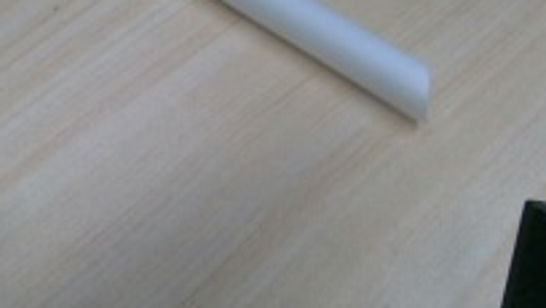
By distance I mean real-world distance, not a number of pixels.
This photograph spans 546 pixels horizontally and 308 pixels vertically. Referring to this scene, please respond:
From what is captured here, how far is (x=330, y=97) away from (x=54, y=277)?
3.10 inches

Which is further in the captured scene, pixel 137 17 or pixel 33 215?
pixel 137 17

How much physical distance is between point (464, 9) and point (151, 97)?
92 millimetres

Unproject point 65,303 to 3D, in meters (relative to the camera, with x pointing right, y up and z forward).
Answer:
(-0.041, -0.030, 0.109)

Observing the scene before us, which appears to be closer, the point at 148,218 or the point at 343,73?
the point at 148,218

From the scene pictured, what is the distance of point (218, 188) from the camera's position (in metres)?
0.129

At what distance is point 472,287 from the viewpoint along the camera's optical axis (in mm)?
128

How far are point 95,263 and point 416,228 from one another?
0.070m

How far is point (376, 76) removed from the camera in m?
0.146

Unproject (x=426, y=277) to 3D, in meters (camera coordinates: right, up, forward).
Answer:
(0.031, -0.026, 0.127)

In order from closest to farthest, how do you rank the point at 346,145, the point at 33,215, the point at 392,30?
the point at 33,215 < the point at 346,145 < the point at 392,30

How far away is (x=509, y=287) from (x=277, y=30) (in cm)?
8.8

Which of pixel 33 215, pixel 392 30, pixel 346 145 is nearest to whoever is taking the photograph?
pixel 33 215

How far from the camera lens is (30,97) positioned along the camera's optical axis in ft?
0.437

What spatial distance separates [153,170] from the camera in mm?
129

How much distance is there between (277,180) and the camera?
5.24 inches

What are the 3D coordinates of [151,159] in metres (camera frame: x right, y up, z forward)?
(-0.028, -0.001, 0.130)

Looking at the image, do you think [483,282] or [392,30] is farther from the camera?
[392,30]

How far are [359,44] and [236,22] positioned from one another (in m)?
0.033

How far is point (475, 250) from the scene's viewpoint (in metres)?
0.132

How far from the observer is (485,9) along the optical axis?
0.174 meters

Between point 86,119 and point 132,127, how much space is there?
11mm

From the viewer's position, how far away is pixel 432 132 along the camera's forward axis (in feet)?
0.485
